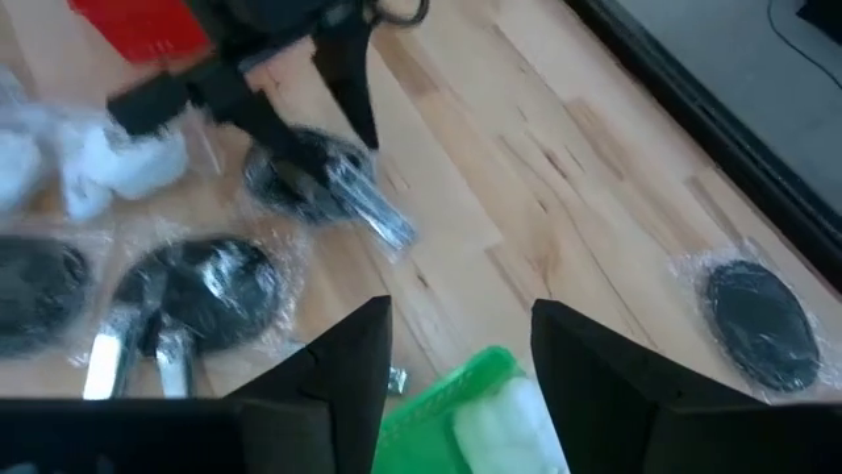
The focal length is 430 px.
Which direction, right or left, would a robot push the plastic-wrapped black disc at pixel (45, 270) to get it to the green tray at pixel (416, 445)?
Right.
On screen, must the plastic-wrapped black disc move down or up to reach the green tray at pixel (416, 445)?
Down.
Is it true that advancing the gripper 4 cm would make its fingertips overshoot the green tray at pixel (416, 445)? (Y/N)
N.
